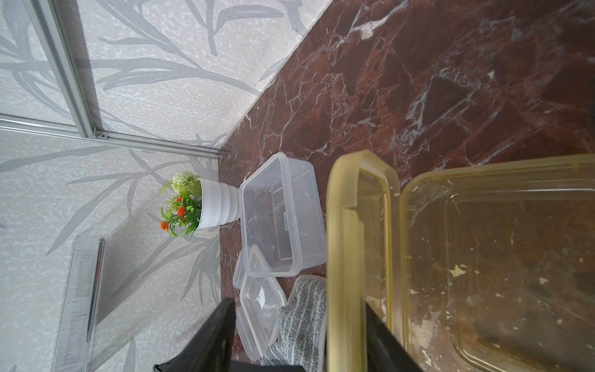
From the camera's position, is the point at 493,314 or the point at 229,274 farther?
the point at 229,274

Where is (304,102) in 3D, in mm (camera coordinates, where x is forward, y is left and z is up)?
(394, -26, 149)

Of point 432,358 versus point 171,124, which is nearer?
point 432,358

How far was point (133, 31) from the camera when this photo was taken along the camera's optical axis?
398mm

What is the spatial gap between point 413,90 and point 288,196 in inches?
7.63

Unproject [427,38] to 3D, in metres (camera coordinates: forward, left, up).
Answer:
(0.225, -0.148, 0.149)

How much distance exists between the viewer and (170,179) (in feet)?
2.57

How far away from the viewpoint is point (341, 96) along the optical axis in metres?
0.32

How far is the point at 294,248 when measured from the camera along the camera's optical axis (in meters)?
0.28

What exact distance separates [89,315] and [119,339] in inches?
5.55

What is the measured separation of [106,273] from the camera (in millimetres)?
625

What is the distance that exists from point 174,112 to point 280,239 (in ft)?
1.63

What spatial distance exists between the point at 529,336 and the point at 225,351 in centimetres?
22.4

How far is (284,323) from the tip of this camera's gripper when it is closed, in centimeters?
23.4

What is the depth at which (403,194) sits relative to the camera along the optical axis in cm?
23.7

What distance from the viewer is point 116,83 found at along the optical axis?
50.6 cm

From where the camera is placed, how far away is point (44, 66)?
1.433 ft

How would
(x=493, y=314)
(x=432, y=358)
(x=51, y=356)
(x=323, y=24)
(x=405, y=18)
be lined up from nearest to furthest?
(x=493, y=314) → (x=432, y=358) → (x=405, y=18) → (x=323, y=24) → (x=51, y=356)

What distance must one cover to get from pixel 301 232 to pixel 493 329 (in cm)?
20.3

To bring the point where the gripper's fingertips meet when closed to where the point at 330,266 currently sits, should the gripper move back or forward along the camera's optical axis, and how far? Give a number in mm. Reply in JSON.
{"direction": "back", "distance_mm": 19}

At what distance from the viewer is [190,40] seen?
42.8 cm

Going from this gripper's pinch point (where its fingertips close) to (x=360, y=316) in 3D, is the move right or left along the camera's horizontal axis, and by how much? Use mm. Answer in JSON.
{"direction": "right", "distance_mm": 24}

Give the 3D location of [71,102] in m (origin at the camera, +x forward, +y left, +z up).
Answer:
(0.488, 0.512, 0.184)

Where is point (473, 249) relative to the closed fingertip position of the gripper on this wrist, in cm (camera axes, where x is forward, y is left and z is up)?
(9.0, -16.2, -0.1)

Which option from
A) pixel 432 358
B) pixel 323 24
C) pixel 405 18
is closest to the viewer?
pixel 432 358

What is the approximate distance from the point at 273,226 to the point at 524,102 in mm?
401

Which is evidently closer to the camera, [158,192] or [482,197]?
[482,197]
